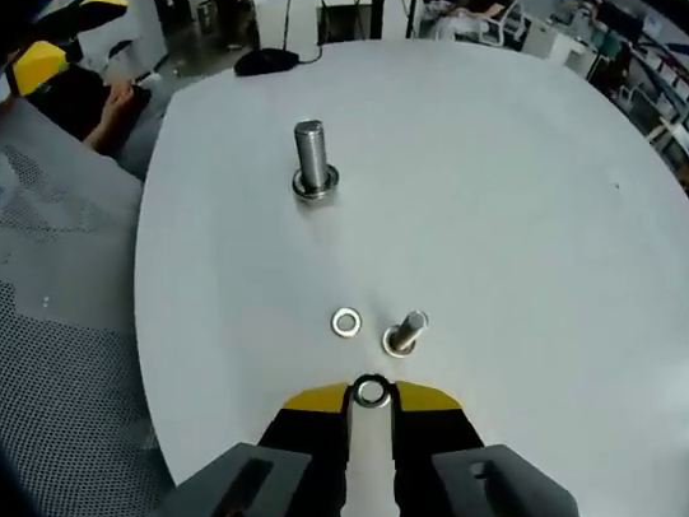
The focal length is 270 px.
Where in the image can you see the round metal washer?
[371,392]

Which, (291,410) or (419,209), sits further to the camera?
(419,209)

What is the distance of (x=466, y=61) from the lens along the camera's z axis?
0.38m

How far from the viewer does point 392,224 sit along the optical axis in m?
0.20

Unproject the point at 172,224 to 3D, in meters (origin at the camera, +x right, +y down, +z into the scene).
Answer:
(-0.159, -0.032, 0.211)

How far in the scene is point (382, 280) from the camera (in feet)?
0.59

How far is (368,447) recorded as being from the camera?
0.13 metres

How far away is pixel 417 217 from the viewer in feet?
0.67

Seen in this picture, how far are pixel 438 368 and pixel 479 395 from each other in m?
0.04

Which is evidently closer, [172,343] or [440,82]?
[172,343]

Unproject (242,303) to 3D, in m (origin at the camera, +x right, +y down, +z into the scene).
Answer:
(-0.071, 0.031, 0.175)

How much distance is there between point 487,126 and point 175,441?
17.04 inches

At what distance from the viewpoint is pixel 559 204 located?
0.21 metres

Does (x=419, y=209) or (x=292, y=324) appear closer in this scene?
(x=292, y=324)

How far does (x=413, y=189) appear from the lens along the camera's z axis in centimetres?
21.6

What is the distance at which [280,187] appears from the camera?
22.2 cm

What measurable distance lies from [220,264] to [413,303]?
0.469 feet

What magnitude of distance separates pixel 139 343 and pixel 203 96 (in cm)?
37.3
